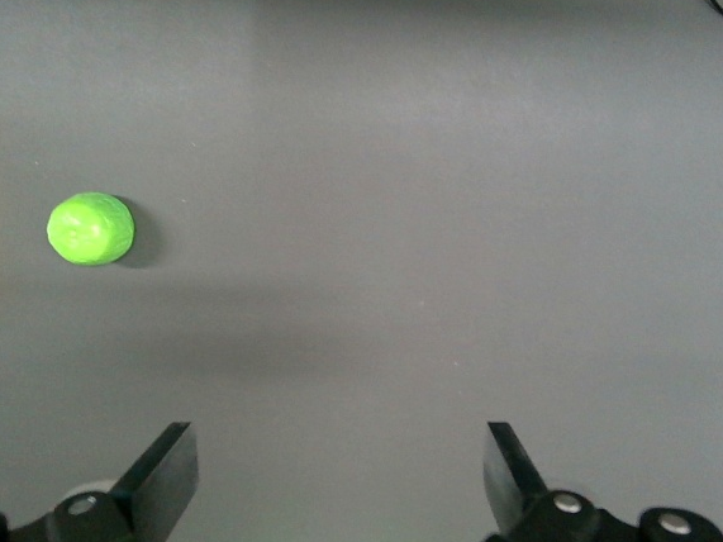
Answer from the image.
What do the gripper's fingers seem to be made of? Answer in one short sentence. They seem to be made of black plastic or metal, held with metal screws.
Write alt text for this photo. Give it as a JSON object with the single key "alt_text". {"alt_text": "A small, bright green, rounded object on a plain grey surface, with two black gripper fingers at the bottom edge."}
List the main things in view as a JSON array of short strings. ["bright green rounded object", "grey surface", "left black gripper finger", "right black gripper finger"]
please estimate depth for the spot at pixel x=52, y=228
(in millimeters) 483 mm
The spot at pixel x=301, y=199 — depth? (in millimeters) 545 mm
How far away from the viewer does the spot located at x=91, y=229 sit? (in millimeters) 484 mm
